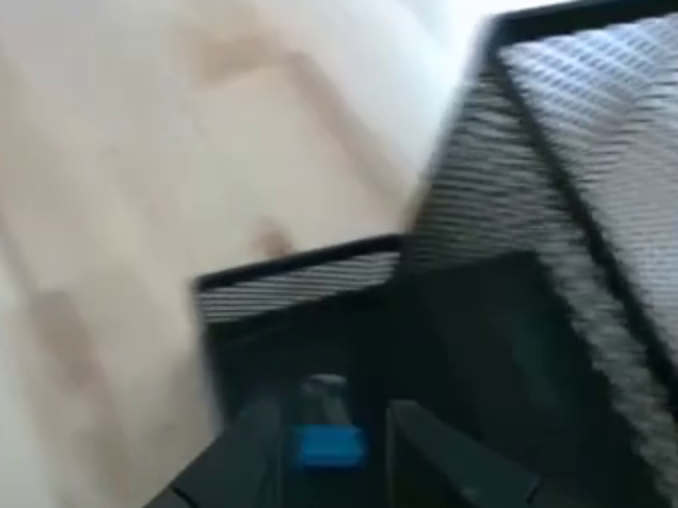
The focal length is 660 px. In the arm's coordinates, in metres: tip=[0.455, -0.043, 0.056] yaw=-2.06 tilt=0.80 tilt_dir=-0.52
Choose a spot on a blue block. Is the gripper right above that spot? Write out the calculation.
Blue block: pixel (331, 443)
Spot straight below the gripper: (315, 495)
Error right in the image: about 0.004 m
Error up in the image: about 0.012 m
Image right, in the arm's axes = (cos(yaw), sin(yaw)) = (cos(-2.06), sin(-2.06)) = (-0.470, -0.883)
Image up, in the arm's axes = (-sin(yaw), cos(yaw)) = (0.883, -0.470)
Move = error right * image right + error up * image up = 0.004 * (-0.470, -0.883) + 0.012 * (0.883, -0.470) = (0.009, -0.009) m
Goal = tip + move = (0.455, -0.043) + (0.009, -0.009) = (0.464, -0.052) m
Length of the move = sqrt(0.009^2 + (-0.009)^2) = 0.013 m
Lined up (within 0.02 m)? 0.013 < 0.02, so yes
